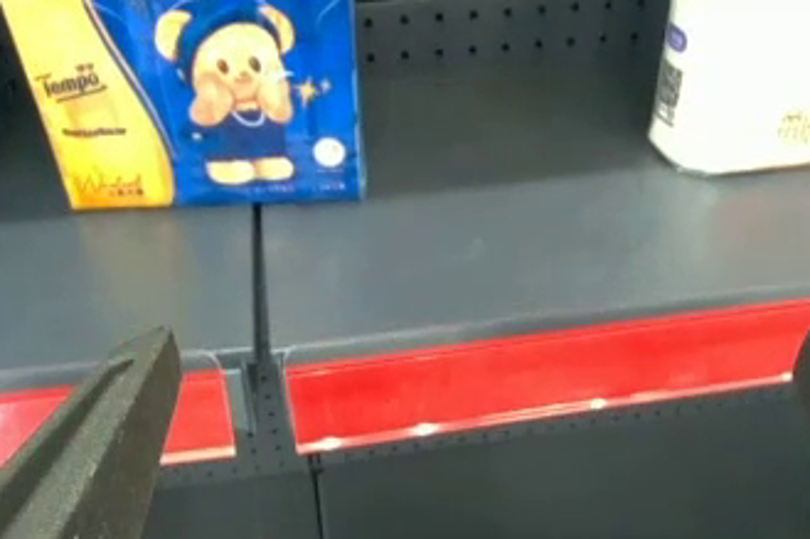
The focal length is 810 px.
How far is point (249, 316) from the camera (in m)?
0.368
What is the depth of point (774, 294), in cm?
38.2
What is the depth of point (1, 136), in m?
0.507
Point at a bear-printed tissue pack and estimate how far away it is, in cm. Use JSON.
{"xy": [178, 25], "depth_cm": 37.6}
